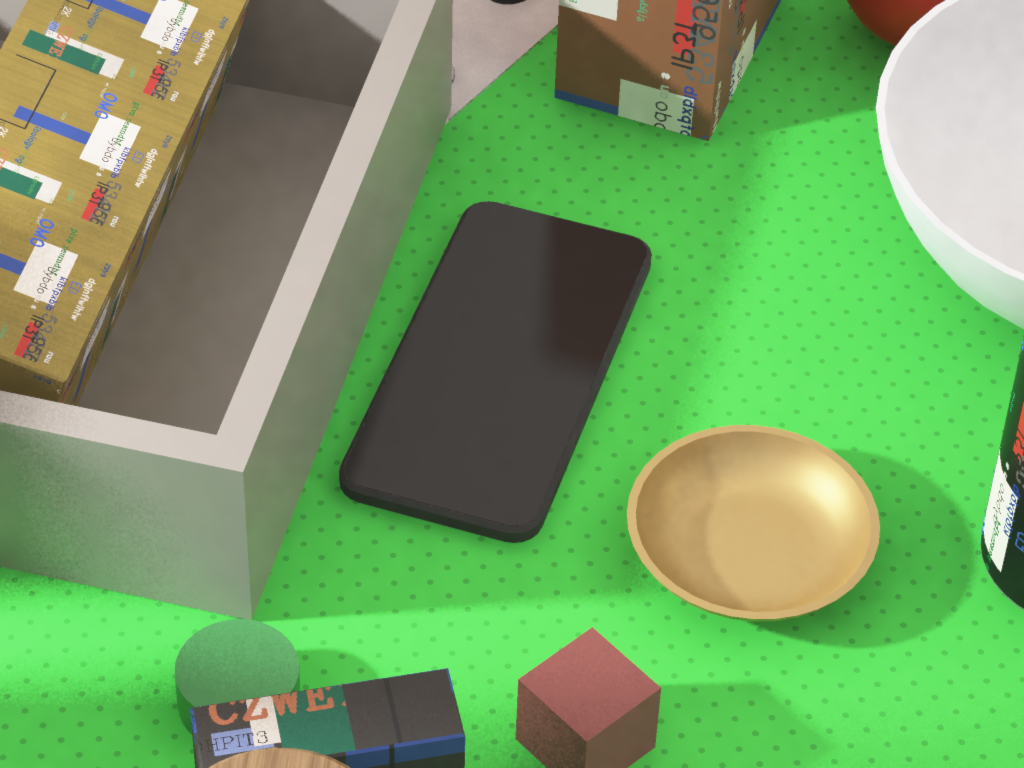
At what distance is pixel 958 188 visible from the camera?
114.7 centimetres

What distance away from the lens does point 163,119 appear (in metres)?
1.07

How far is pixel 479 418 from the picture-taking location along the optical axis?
3.510 feet

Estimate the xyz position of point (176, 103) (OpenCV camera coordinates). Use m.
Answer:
(-0.118, -0.099, 1.081)

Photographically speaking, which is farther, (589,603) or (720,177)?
(720,177)

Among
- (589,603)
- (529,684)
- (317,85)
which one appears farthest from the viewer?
(317,85)

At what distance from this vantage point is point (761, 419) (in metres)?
1.08

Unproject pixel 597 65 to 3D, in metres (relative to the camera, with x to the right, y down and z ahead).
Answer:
(0.033, -0.121, 1.172)

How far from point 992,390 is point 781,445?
0.297ft

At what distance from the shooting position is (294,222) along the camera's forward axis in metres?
1.14

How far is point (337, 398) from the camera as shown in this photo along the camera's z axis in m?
1.08

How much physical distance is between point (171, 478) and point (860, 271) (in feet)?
0.97

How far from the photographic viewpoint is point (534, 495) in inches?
41.21

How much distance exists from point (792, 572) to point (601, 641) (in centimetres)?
8.9

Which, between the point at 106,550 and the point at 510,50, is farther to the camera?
the point at 510,50

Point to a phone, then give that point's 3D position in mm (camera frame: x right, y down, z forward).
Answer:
(497, 372), at (-5, -4, 1085)

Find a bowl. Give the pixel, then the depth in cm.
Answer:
[753, 522], 104.6 cm

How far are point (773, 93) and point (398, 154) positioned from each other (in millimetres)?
175

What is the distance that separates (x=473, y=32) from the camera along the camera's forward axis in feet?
4.00
